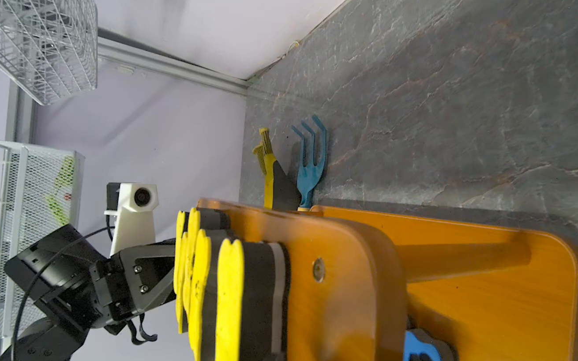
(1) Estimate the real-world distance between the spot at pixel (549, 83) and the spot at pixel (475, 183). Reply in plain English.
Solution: It's about 0.071 m.
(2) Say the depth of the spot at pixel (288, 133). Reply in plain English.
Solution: 0.508 m.
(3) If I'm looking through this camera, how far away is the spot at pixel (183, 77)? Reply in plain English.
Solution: 0.730 m from the camera.
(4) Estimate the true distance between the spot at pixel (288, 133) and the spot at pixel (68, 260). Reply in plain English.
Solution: 0.322 m
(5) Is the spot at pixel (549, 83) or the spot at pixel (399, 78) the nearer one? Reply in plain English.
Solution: Looks like the spot at pixel (549, 83).
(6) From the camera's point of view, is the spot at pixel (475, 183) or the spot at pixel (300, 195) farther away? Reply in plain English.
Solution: The farther one is the spot at pixel (300, 195).
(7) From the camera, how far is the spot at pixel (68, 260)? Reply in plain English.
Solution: It's roughly 0.397 m from the lens.
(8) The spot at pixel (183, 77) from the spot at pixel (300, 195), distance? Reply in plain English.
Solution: My estimate is 0.446 m.
